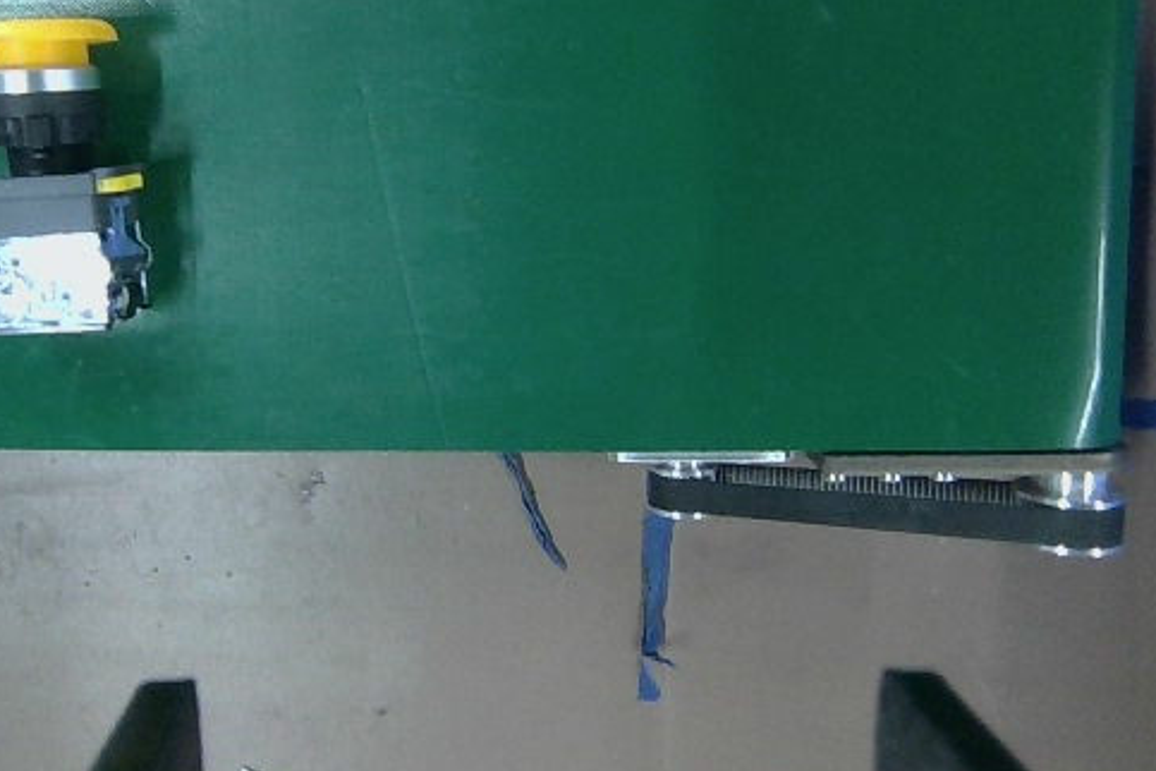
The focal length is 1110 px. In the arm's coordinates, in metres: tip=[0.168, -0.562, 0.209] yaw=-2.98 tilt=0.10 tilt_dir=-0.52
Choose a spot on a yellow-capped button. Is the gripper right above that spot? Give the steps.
Yellow-capped button: at (17, 41)
Where the gripper would land: (536, 483)
Error right in the picture: about -0.129 m
Error up in the picture: about 0.119 m
Picture right, in the arm's axes = (cos(yaw), sin(yaw)) = (cos(-2.98), sin(-2.98)) = (-0.987, -0.161)
Picture up, in the arm's axes = (-sin(yaw), cos(yaw)) = (0.161, -0.987)
Move = error right * picture right + error up * picture up = -0.129 * (-0.987, -0.161) + 0.119 * (0.161, -0.987) = (0.146, -0.097) m
Goal = tip + move = (0.168, -0.562) + (0.146, -0.097) = (0.314, -0.659) m
Length of the move = sqrt(0.146^2 + (-0.097)^2) = 0.175 m
Lined up (within 0.02 m)? 0.175 >= 0.02, so no
